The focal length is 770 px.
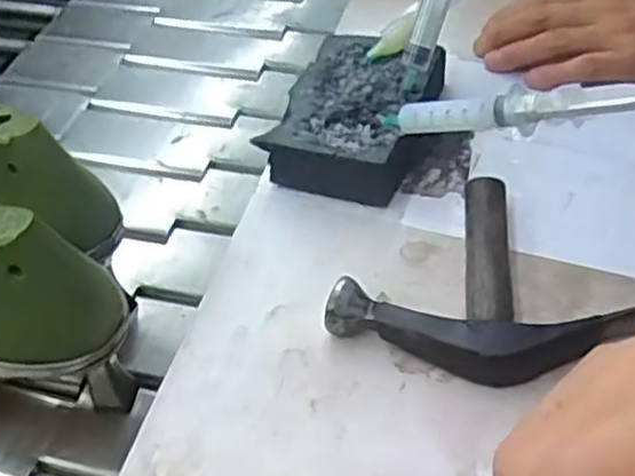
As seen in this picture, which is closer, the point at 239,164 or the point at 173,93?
the point at 239,164

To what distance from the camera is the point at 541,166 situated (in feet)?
1.545

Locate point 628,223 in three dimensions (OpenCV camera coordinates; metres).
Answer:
(0.182, -0.008, 0.442)

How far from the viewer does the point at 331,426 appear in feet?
1.171

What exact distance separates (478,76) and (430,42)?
3.80 inches

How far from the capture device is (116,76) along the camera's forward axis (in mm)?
676

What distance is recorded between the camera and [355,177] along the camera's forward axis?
1.465 feet

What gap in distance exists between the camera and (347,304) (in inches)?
14.88

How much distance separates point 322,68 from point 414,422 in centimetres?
24.8

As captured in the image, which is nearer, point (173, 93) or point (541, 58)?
point (541, 58)

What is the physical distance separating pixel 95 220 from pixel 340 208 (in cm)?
13.8

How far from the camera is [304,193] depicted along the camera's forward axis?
468 millimetres

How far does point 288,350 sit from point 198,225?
176 mm

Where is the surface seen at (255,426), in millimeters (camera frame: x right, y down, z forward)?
(-29, 89, 359)

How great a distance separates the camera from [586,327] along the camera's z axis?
1.185 feet

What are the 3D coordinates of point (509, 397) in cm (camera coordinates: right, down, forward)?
(9.3, 7.7, 36.1)

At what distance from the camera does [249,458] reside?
34.6cm

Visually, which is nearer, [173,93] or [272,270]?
[272,270]

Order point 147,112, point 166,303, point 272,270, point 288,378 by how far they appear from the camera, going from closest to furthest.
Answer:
point 288,378 → point 272,270 → point 166,303 → point 147,112

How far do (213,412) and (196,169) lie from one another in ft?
0.827

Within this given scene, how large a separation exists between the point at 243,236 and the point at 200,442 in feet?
0.435

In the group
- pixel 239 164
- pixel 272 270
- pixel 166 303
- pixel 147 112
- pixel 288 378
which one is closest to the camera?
pixel 288 378

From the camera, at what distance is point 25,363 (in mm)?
375
